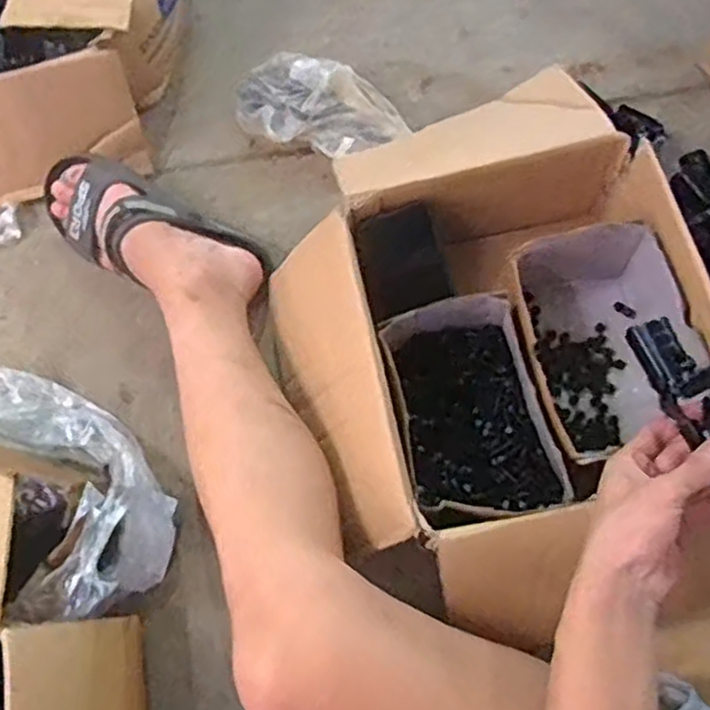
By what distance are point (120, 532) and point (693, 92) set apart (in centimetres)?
79.1

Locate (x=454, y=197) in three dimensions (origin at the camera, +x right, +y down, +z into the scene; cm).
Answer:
(9.6, -15.2, 69.8)

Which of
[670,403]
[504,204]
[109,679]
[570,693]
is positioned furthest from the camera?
[504,204]

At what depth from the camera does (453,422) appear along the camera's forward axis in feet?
2.303

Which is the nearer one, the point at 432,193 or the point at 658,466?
the point at 658,466

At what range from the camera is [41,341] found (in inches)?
31.36

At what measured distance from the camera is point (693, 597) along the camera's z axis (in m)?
0.639

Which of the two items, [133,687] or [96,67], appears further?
[96,67]

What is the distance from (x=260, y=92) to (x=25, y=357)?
39.8 cm

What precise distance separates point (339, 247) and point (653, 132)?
40.8 cm

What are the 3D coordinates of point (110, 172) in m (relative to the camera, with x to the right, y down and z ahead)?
(-0.252, -0.189, 0.757)

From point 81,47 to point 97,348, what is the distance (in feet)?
1.032

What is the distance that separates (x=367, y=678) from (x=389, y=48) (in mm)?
740

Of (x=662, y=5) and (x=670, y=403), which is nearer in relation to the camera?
(x=670, y=403)

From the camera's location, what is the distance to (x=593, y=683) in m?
0.440

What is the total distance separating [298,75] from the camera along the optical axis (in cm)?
81.8

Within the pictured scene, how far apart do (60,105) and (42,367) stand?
280 millimetres

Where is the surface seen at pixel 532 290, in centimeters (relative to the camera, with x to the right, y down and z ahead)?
(18.7, -6.8, 76.0)

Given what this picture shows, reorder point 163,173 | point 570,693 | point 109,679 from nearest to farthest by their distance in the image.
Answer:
point 570,693, point 109,679, point 163,173

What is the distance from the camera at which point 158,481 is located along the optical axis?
718 mm

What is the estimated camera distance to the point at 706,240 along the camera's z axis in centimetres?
74.8

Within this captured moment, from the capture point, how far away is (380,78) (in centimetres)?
88.9

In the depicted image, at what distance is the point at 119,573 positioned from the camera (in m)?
0.671
